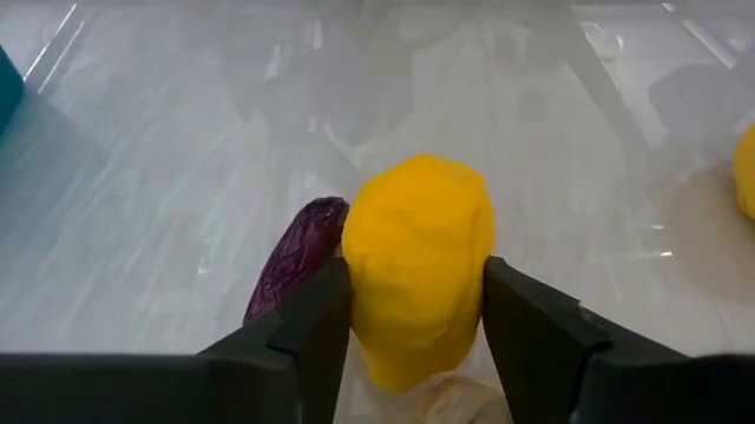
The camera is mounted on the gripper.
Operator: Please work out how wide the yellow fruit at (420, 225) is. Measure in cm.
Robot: 3.2
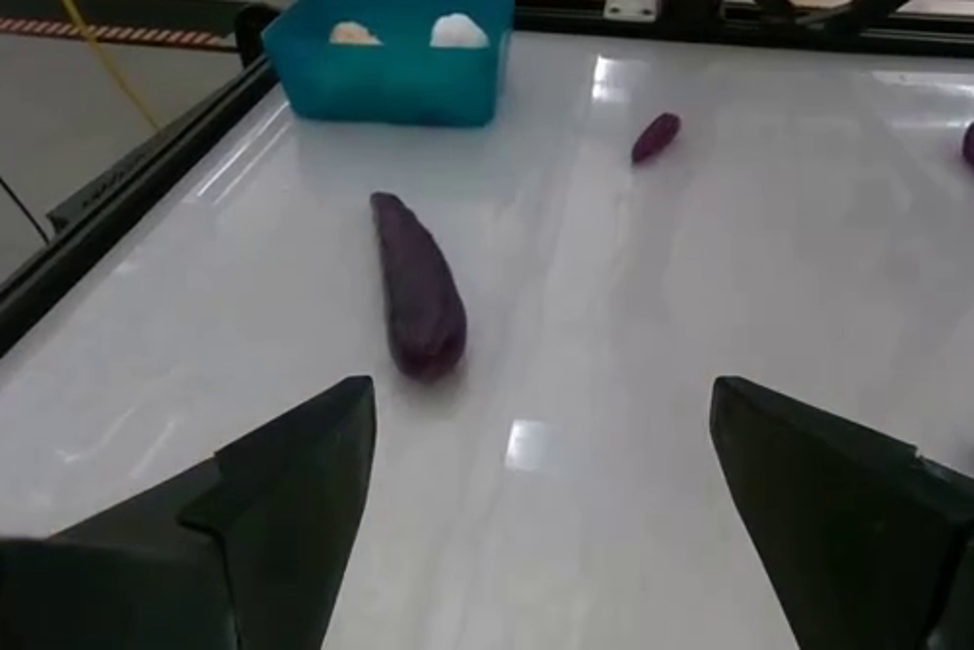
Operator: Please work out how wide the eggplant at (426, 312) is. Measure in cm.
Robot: 3.7
